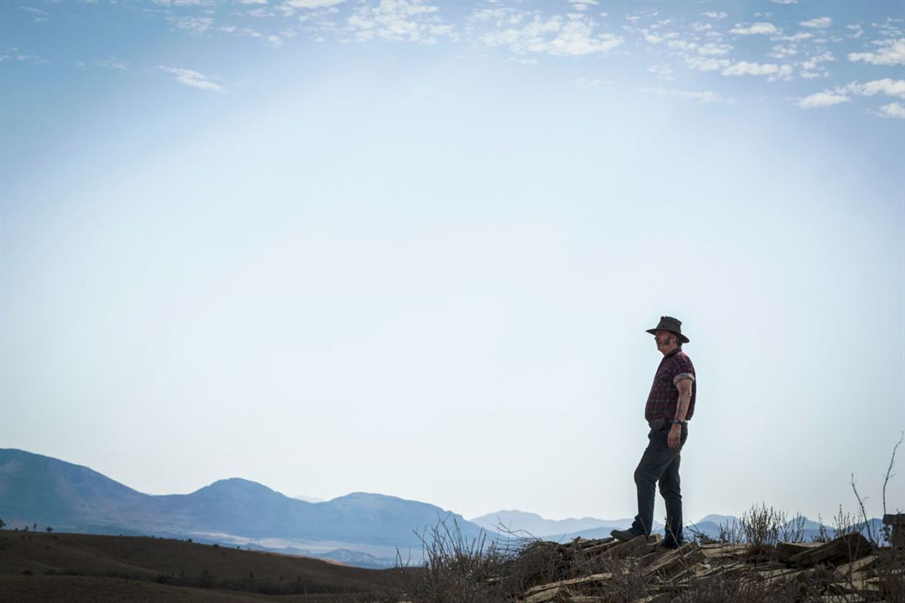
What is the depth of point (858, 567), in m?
8.984
